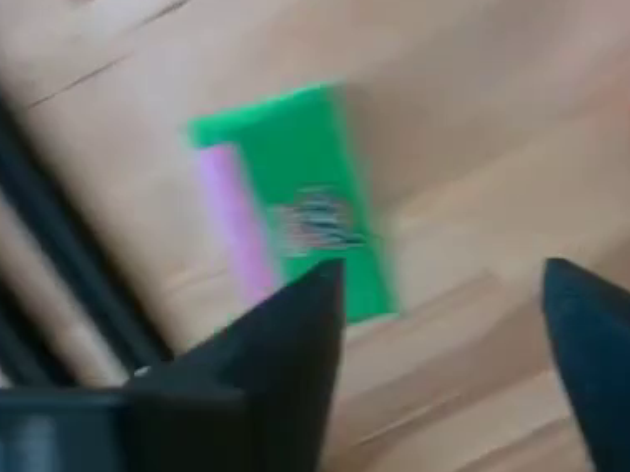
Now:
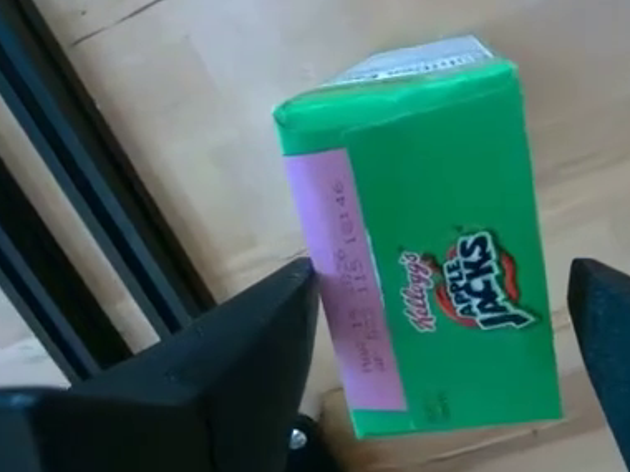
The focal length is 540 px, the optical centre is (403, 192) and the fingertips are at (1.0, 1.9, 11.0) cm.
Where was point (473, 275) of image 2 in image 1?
[319, 214]
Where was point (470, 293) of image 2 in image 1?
[319, 226]
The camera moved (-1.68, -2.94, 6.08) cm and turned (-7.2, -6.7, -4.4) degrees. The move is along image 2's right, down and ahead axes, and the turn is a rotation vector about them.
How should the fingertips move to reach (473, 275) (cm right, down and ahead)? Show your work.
Same point in image 1: (319, 214)
Lens distortion: small
Corrected for the turn = (319, 214) rotated by (7.2, 6.7, 4.4) degrees = (384, 142)
Parallax in y = 142 - 275 = -133 px
Pixels from centre = 142 - 192 = -50 px
Depth = (focal length * move down - pixels from centre * move ahead) / parallax = (540 * (-2.94) - (-50) * 6.08) / (-133) = (-1587.6 - (-304)) / (-133) = -1283.6 / (-133) = 9.7 cm
Right of the camera = (x - centre x) * depth / focal length = (473 - 403) * 9.7 / 540 = 1.3 cm
Down from the camera = (y - centre y) * depth / focal length = (275 - 192) * 9.7 / 540 = 1.5 cm
Offset = (right, down, depth) - fingertips = (1.3, 1.5, 9.7) - (1.0, 1.9, 11.0) = (0.3, -0.4, -1.3) cm
Between the fingers? yes
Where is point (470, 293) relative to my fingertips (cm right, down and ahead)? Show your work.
Same point in image 1: (319, 226)
Lens distortion: small
Corrected for the turn = (319, 226) rotated by (7.2, 6.7, 4.4) degrees = (383, 154)
Parallax in y = 154 - 293 = -139 px
Pixels from centre = 154 - 192 = -38 px
Depth = (focal length * move down - pixels from centre * move ahead) / parallax = (540 * (-2.94) - (-38) * 6.08) / (-139) = (-1587.6 - (-231.04)) / (-139) = -1356.56 / (-139) = 9.8 cm
Right of the camera = (x - centre x) * depth / focal length = (470 - 403) * 9.8 / 540 = 1.2 cm
Down from the camera = (y - centre y) * depth / focal length = (293 - 192) * 9.8 / 540 = 1.8 cm
Offset = (right, down, depth) - fingertips = (1.2, 1.8, 9.8) - (1.0, 1.9, 11.0) = (0.2, -0.1, -1.2) cm
Between the fingers? yes
